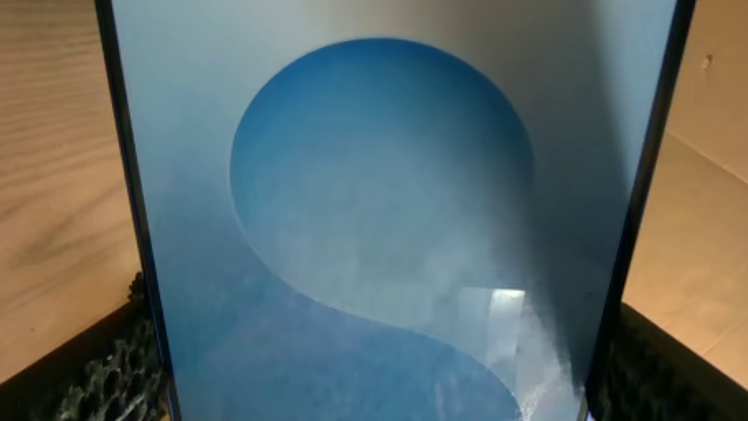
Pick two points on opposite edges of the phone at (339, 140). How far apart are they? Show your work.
True size ≈ 7.6 cm
Opposite edges: (121, 140), (659, 140)
Apparent size = 659 - 121 = 538 px
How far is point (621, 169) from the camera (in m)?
0.076
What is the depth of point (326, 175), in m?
0.077
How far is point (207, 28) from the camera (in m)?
0.071
